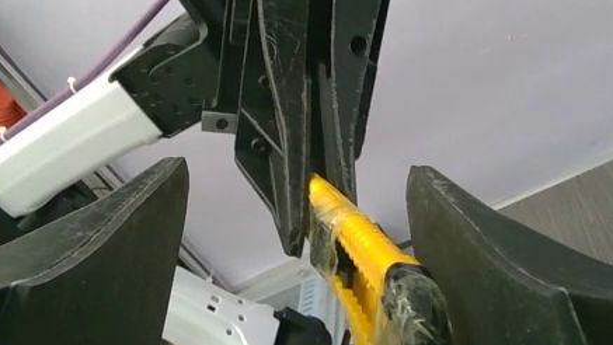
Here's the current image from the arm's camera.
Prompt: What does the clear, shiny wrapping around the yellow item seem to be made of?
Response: Clear plastic

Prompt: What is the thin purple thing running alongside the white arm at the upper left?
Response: A cable

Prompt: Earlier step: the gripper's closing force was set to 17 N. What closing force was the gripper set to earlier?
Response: 17 N

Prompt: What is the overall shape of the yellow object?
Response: Long and narrow

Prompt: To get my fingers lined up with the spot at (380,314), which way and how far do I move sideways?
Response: Right 1.7 centimeters

